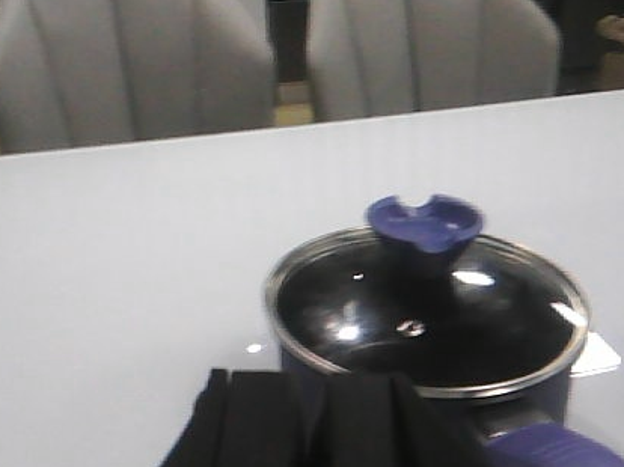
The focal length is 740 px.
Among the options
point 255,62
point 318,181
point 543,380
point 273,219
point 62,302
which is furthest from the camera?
point 255,62

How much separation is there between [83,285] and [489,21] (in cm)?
101.2

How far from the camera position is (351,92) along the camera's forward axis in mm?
1311

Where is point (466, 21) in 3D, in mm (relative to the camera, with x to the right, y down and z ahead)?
(283, -388, 1367)

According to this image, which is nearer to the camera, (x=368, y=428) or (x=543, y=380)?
(x=368, y=428)

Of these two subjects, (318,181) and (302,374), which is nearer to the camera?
(302,374)

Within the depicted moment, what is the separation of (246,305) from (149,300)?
0.247 feet

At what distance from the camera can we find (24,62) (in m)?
1.18

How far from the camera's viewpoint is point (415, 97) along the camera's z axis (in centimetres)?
140.7

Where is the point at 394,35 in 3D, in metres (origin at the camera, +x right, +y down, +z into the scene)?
(0.151, -0.363, 1.364)

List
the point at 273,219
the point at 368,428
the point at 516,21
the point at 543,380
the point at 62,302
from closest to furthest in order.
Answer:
the point at 368,428 → the point at 543,380 → the point at 62,302 → the point at 273,219 → the point at 516,21

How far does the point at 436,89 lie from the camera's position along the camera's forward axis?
1.40 m

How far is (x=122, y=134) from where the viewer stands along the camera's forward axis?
1.32 metres

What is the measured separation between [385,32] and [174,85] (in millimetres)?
393

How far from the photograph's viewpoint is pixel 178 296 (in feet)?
1.87

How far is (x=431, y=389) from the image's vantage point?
0.33 meters

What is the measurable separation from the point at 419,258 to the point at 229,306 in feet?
0.73

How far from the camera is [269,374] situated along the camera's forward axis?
0.11m

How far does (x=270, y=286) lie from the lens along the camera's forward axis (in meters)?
0.42

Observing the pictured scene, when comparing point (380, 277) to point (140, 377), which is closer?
point (380, 277)

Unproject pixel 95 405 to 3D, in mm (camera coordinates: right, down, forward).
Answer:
(-133, 107, 456)

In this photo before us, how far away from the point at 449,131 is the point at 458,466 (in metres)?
0.84

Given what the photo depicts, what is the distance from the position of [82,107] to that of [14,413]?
2.970 feet
